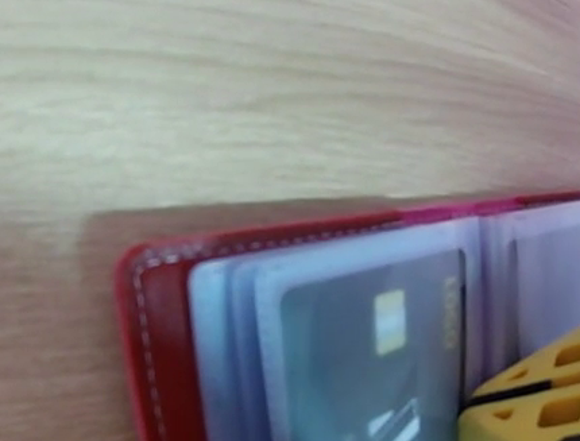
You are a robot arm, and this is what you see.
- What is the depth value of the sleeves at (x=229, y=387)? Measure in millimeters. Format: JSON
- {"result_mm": 86}
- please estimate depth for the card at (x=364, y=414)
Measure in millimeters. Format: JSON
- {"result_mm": 99}
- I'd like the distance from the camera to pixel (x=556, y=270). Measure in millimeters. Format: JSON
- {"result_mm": 136}
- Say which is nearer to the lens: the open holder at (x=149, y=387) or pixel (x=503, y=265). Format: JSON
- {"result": "open holder at (x=149, y=387)"}
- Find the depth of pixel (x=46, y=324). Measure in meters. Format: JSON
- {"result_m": 0.080}
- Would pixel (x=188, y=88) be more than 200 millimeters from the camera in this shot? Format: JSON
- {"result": false}
